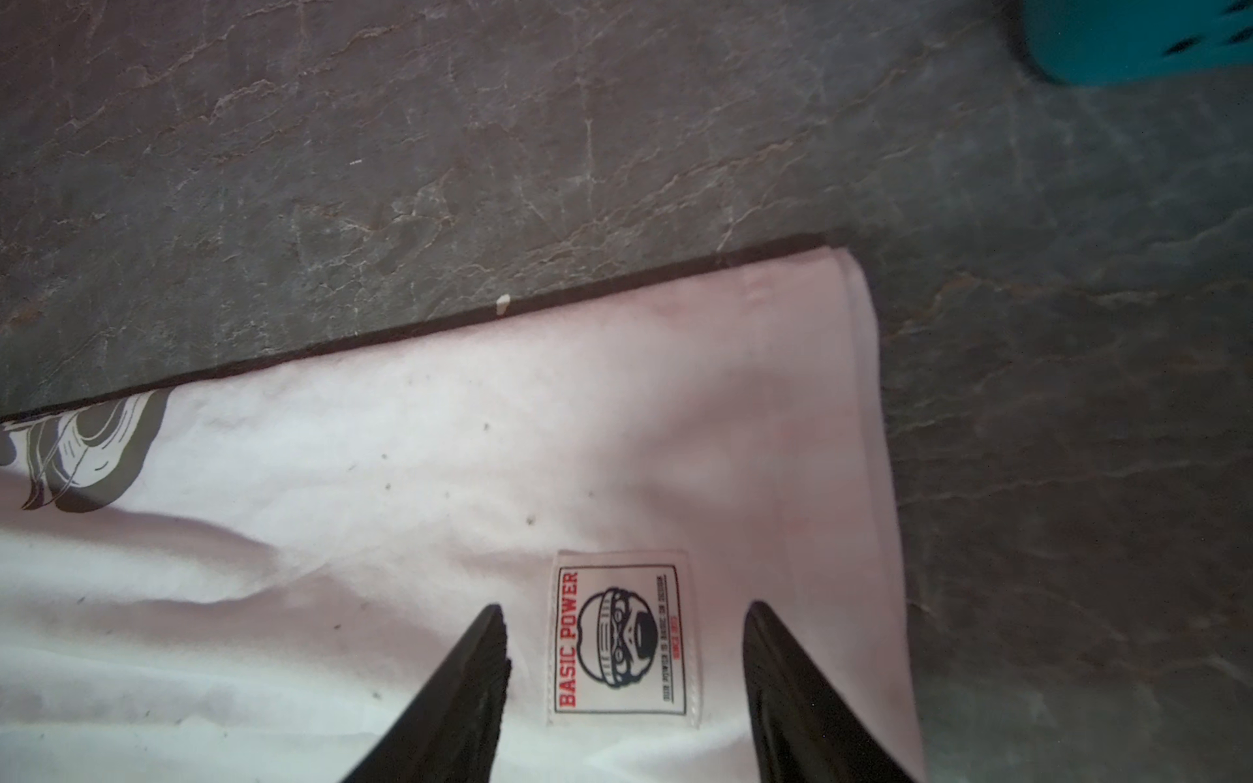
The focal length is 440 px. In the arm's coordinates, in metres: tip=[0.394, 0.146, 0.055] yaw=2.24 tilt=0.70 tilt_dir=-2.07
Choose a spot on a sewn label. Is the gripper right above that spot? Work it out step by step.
Sewn label: pixel (620, 637)
Spot straight below the gripper: (650, 590)
Error right in the picture ≈ -0.008 m
Error up in the picture ≈ -0.012 m
Picture right, in the arm's axes = (cos(yaw), sin(yaw)) = (cos(2.24), sin(2.24)) = (-0.620, 0.784)
Picture up, in the arm's axes = (-sin(yaw), cos(yaw)) = (-0.784, -0.620)
Move = error right · picture right + error up · picture up = -0.008 · (-0.620, 0.784) + (-0.012) · (-0.784, -0.620) = (0.014, 0.001) m
Target = tip + move = (0.394, 0.146) + (0.014, 0.001) = (0.408, 0.147) m
Length of the move = √(0.014² + 0.001²) = 0.014 m
Lined up (within 0.02 m)? 0.014 < 0.02, so yes
